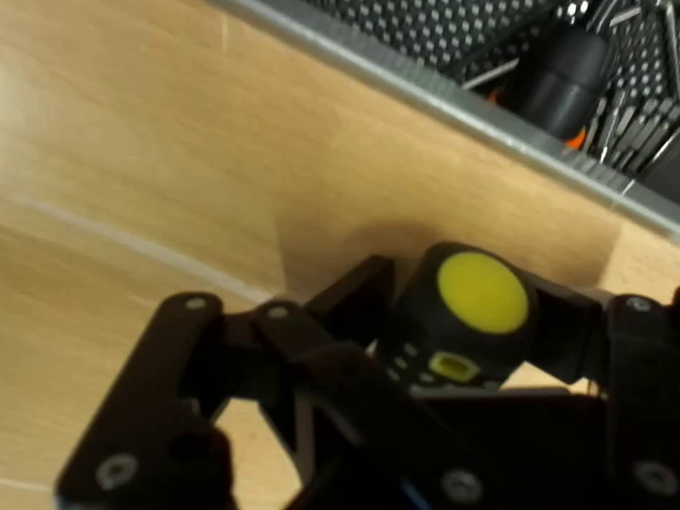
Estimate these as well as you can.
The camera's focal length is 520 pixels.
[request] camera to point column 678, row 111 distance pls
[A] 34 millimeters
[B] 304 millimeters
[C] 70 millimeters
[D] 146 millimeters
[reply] B
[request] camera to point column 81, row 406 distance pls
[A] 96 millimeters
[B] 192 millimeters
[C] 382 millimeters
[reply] B
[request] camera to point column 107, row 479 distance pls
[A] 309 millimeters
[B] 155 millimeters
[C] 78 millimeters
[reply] C
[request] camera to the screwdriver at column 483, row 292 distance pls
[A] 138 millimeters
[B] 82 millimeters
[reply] A
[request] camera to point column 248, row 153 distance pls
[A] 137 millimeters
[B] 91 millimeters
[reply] A
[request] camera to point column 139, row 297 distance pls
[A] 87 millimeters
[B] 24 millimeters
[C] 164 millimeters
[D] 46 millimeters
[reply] C
